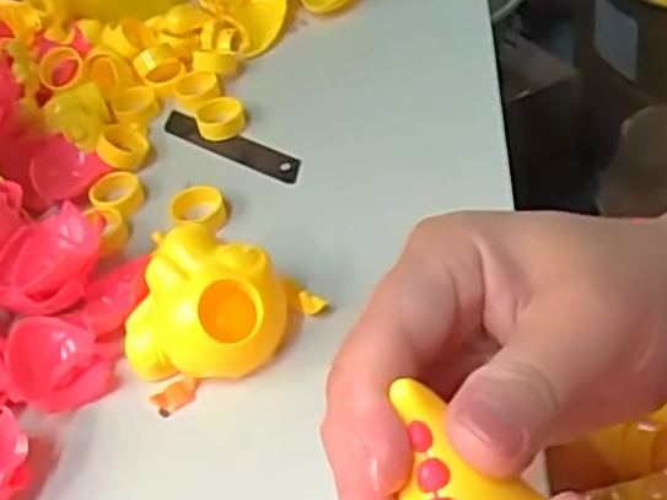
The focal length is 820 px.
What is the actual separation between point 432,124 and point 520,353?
459mm

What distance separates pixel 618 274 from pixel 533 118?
1.054 m

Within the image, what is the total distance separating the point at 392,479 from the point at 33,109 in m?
0.352

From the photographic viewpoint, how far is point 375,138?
0.613m

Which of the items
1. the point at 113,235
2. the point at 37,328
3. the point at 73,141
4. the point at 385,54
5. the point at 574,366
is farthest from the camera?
the point at 385,54

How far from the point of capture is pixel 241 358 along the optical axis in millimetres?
313

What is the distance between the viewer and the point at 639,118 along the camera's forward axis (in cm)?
97.0

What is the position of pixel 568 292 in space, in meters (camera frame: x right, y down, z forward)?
(0.059, 0.011, 0.208)

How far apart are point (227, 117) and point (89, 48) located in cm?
10.9

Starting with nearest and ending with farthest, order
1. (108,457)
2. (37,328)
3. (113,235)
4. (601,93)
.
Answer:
(108,457)
(37,328)
(113,235)
(601,93)

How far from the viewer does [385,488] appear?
6.96 inches

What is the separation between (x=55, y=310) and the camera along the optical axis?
1.150 ft

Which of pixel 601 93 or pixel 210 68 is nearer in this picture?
pixel 210 68

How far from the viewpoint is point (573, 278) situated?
212 mm

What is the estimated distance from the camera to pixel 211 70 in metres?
0.463

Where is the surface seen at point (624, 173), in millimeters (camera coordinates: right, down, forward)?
(360, -94, 1031)

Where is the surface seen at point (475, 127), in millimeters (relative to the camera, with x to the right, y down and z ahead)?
(114, -99, 664)

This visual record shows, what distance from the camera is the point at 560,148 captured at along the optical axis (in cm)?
123.6

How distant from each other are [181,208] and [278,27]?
0.163 metres

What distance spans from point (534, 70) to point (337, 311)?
3.361 feet

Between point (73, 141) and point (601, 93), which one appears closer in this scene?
point (73, 141)

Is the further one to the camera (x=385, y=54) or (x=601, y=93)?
(x=601, y=93)

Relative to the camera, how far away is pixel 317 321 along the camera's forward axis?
0.337 m
